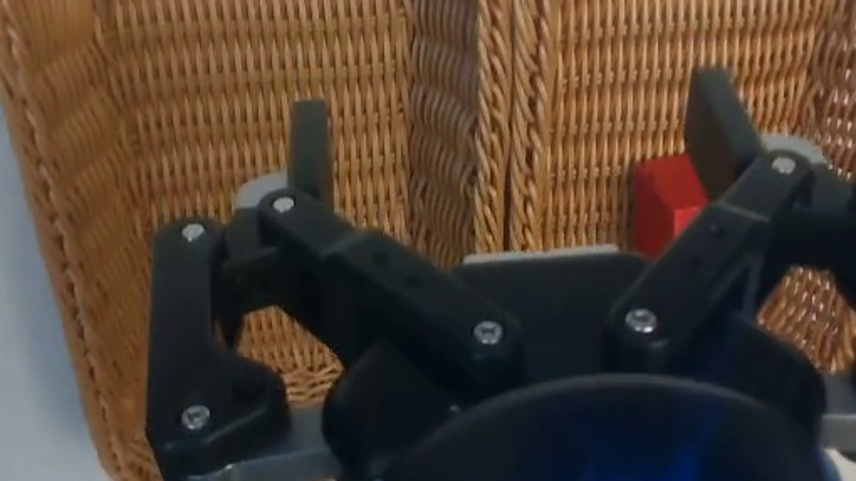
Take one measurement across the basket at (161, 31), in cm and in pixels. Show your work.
Actual span: about 19.9 cm
Opposite edges: (35, 223), (507, 96)
Span in pixels = sqrt((507 - 35)^2 + (223 - 96)^2) = 489 px
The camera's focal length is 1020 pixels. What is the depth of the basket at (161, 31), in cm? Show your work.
Distance = focal length * actual span / span in pixels = 1020 * 19.9 / 489 = 41.5 cm
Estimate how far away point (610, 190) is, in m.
0.504
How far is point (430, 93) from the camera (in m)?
0.450
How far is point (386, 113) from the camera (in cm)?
47.1
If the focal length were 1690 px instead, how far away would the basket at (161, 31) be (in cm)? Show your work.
Distance = focal length * actual span / span in pixels = 1690 * 19.9 / 489 = 68.8 cm
